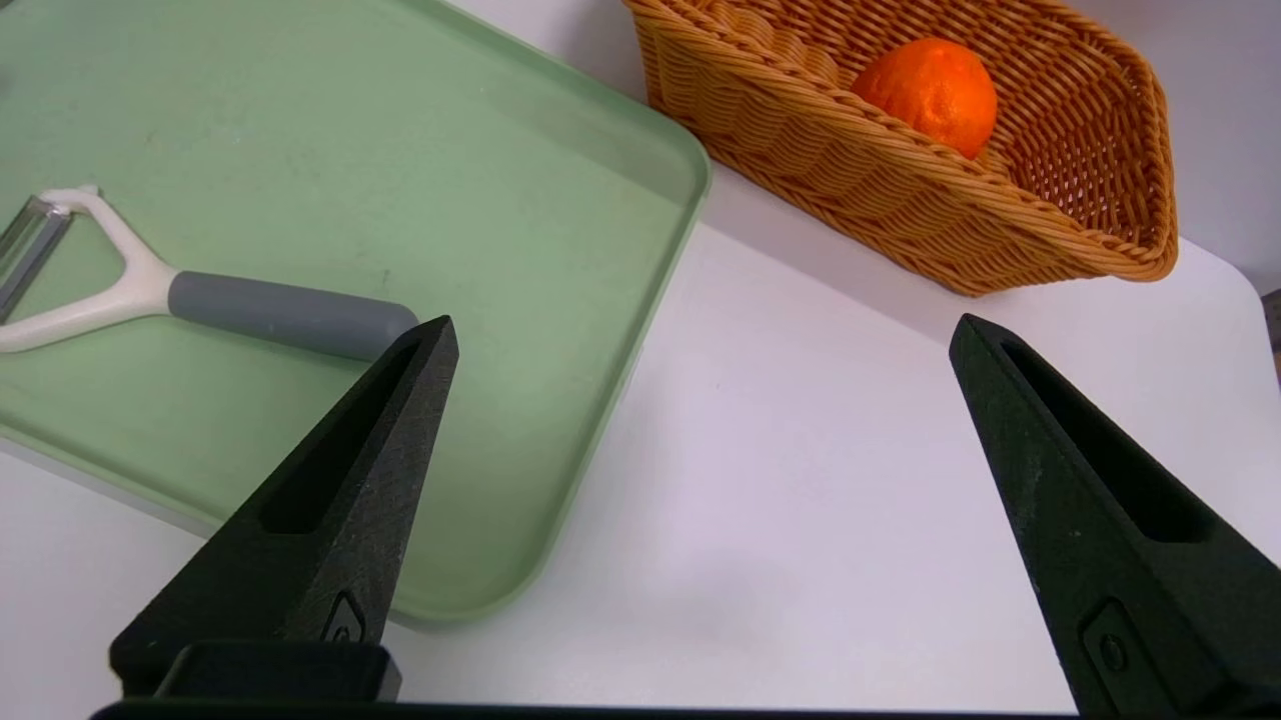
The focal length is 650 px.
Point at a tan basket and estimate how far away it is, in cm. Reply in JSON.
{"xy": [1052, 211], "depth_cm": 28.2}
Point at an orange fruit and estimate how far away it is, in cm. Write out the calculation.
Pixel: (927, 83)
Opposite edges: (884, 56), (995, 119)
Span in pixels = √((995 − 884)² + (119 − 56)²) = 128 px
Real span ≈ 6.3 cm
Depth = focal length × real span ÷ span in pixels = 650 × 6.3 ÷ 128 = 32.0 cm
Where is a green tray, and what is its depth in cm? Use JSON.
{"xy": [340, 146], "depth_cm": 29.2}
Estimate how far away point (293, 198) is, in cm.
27.4
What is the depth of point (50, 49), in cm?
27.1
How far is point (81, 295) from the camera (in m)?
0.232
